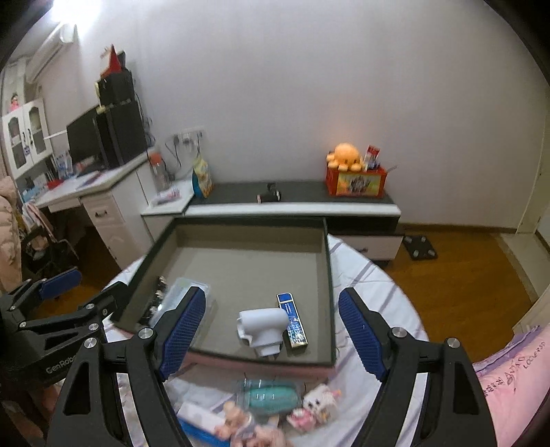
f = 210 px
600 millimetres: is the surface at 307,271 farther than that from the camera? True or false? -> false
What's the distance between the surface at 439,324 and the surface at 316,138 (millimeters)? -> 1296 millimetres
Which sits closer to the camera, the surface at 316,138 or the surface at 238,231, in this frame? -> the surface at 238,231
